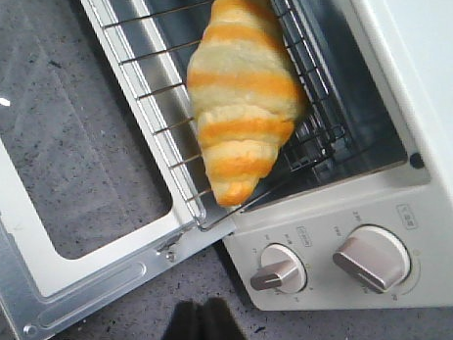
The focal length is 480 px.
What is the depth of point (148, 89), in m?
0.342
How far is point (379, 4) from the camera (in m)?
0.221
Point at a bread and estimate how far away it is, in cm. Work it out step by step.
Pixel: (248, 98)
Endpoints: (191, 103), (295, 76)
Span in pixels = √((295 − 191)² + (103 − 76)²) = 107 px
Actual span ≈ 6.5 cm
Distance from the camera = focal length × actual span / span in pixels = 480 × 6.5 / 107 = 29.2 cm
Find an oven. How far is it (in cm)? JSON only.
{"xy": [385, 202], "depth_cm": 24.4}
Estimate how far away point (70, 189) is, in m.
0.333
